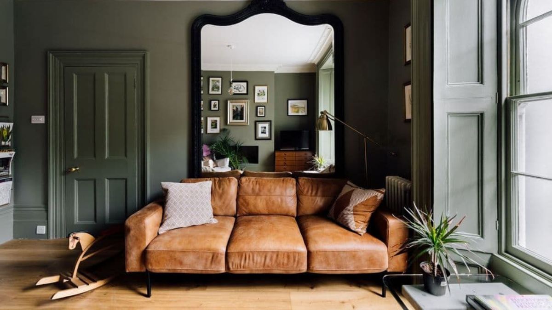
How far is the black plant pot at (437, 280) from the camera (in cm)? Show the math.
Opposite edges: (432, 263), (432, 294)
True size ≈ 15.9 cm
Size in the image = 294 - 263 = 31 px
Focal length ≈ 290 px
Distance from the camera = focal length · true size / size in the image = 290 · 15.9 / 31 = 148.7 cm
